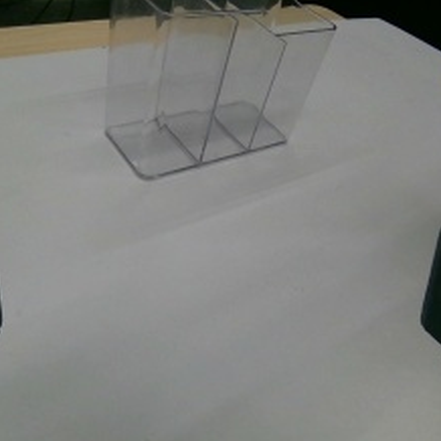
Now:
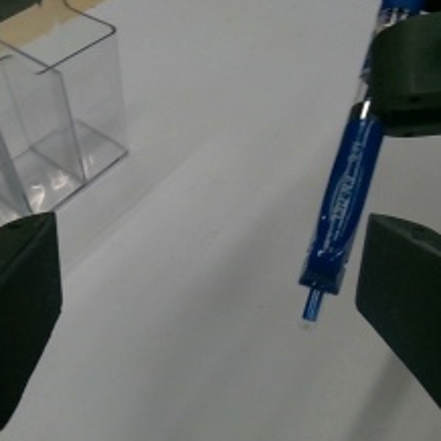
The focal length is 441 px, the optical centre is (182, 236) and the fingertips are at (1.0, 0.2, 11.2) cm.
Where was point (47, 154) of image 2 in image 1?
[221, 119]
